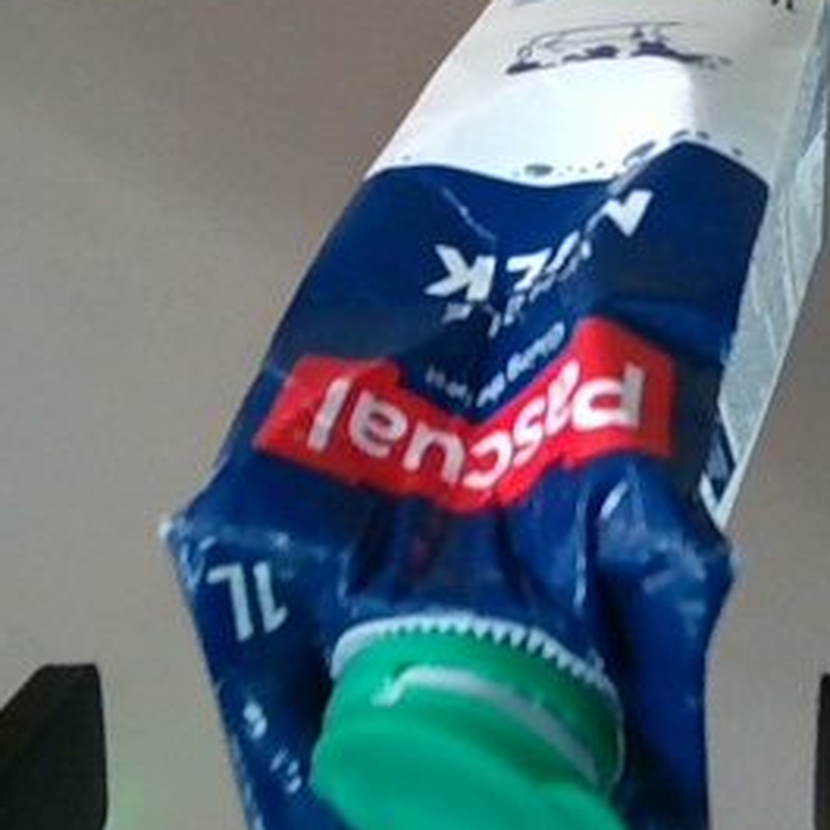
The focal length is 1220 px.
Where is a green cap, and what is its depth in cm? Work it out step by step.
Pixel: (465, 756)
Edges: (326, 710), (615, 812)
Apparent span = sqrt((615 - 326)^2 + (812 - 710)^2) = 306 px
Real span ≈ 2.9 cm
Distance from the camera = focal length * real span / apparent span = 1220 * 2.9 / 306 = 11.6 cm
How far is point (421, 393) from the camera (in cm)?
14.4
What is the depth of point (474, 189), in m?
0.18
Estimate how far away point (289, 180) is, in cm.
31.7
